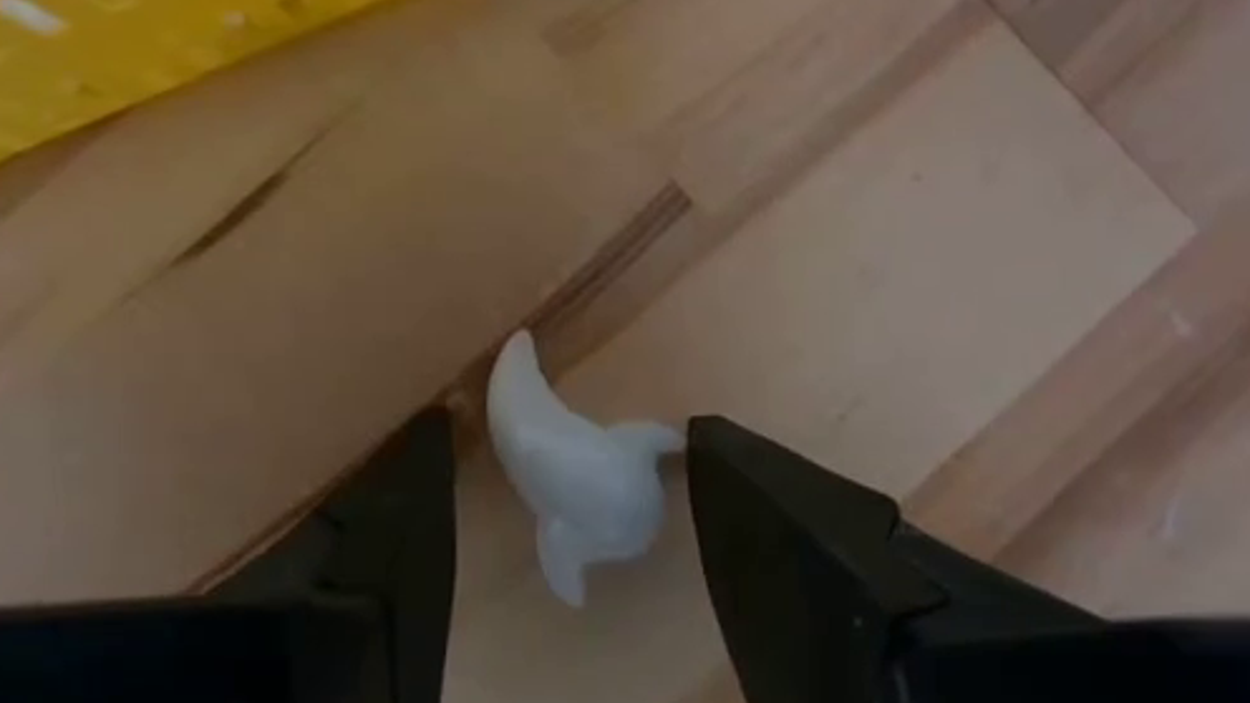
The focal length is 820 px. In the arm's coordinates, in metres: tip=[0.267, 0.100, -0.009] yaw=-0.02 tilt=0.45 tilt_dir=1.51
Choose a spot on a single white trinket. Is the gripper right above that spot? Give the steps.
Single white trinket: at (568, 477)
Where the gripper would land: (607, 452)
Gap right in the image ≈ -0.006 m
Gap up in the image ≈ -0.003 m
Image right, in the arm's axes = (cos(yaw), sin(yaw)) = (cos(-0.02), sin(-0.02)) = (1.000, -0.020)
Image up, in the arm's axes = (-sin(yaw), cos(yaw)) = (0.020, 1.000)
Move = gap right × image right + gap up × image up = -0.006 × (1.000, -0.020) + (-0.003) × (0.020, 1.000) = (-0.006, -0.003) m
Target = tip + move = (0.267, 0.100) + (-0.006, -0.003) = (0.261, 0.097) m
Distance to move = √((-0.006)² + (-0.003)²) = 0.007 m
Lined up (within 0.02 m)? 0.007 < 0.02, so yes
